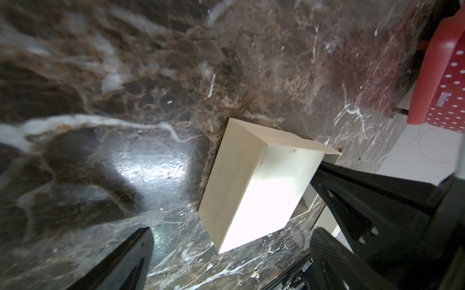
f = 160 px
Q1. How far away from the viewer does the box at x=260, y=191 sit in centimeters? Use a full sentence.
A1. By my estimate, the box at x=260, y=191 is 10.2 centimetres from the camera.

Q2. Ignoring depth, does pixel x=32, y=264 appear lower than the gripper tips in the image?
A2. Yes.

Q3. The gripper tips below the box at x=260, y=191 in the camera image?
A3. Yes.

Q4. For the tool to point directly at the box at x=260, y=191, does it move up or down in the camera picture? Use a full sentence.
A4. Seen from the hand camera, aiming at the box at x=260, y=191 calls for a shift up.

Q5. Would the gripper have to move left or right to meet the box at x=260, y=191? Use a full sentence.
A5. The box at x=260, y=191 lies to the gripper's right.

